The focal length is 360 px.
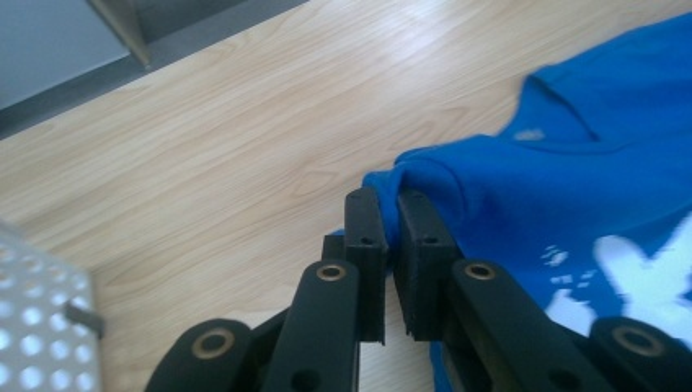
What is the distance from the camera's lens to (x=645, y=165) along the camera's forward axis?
19.2 centimetres

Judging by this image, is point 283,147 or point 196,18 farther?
point 196,18

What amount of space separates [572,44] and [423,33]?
0.106m

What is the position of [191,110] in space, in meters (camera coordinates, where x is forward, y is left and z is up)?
(0.278, 0.122, 0.068)

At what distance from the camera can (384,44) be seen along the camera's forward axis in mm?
281

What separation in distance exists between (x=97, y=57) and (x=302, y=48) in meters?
1.209

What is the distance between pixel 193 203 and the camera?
0.769 ft

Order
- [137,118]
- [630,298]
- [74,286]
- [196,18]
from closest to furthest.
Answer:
[630,298] < [74,286] < [137,118] < [196,18]

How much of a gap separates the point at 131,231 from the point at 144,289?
0.146 ft

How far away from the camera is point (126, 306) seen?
0.673 feet

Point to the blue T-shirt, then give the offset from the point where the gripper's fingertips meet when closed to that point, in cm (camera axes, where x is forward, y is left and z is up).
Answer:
(573,182), offset (7.1, -10.9, 1.5)

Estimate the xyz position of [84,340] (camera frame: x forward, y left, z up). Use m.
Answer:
(0.183, 0.136, -0.075)

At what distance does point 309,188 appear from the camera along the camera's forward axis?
8.91 inches

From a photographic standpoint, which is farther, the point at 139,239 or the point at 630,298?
the point at 139,239

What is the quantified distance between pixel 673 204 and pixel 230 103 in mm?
285

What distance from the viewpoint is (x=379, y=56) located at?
275 mm

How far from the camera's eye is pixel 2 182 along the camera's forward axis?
270 millimetres

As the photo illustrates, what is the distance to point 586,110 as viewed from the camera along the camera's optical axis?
8.54 inches
